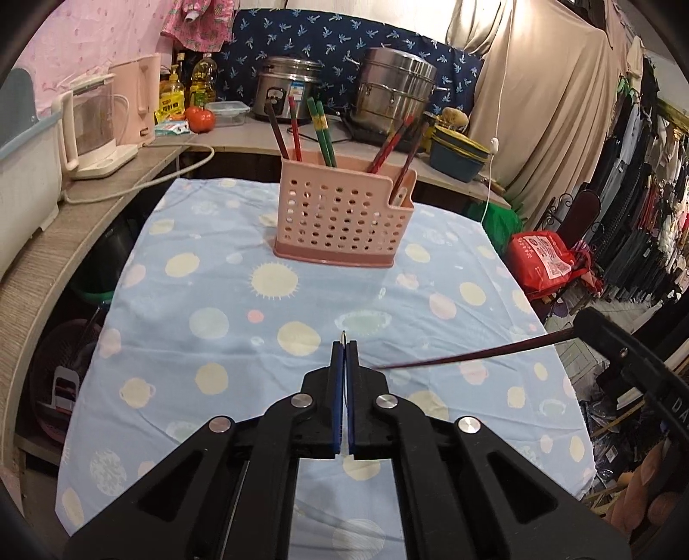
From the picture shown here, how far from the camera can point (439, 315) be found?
0.36m

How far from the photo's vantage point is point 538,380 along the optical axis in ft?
1.00

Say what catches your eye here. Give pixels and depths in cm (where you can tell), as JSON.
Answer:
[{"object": "kettle", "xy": [93, 129]}, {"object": "red bag", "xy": [545, 259], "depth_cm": 90.6}, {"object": "pink perforated basket", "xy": [345, 216], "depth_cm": 33.6}, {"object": "counter", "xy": [241, 142], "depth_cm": 61.8}, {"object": "blue dotted tablecloth", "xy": [207, 310], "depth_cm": 28.1}, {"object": "rice cooker", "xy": [293, 86], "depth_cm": 72.6}]

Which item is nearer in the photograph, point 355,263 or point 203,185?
point 355,263

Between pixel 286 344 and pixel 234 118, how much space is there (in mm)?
795

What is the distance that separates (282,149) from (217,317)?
209 millimetres

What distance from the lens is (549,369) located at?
1.057ft

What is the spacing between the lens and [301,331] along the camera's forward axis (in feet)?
0.97

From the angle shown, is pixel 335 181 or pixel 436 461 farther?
pixel 335 181

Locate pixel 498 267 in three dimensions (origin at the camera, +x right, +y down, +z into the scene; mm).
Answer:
(326, -25, 497)

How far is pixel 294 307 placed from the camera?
317mm

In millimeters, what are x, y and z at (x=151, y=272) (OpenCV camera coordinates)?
(-269, -11, 297)

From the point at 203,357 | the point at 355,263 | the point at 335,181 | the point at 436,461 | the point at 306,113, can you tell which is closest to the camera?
the point at 436,461

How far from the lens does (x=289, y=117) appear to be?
810 millimetres

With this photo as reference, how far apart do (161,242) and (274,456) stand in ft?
1.33

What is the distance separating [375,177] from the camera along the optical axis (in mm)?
298

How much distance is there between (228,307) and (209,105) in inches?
32.20

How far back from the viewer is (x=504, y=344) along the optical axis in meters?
0.34
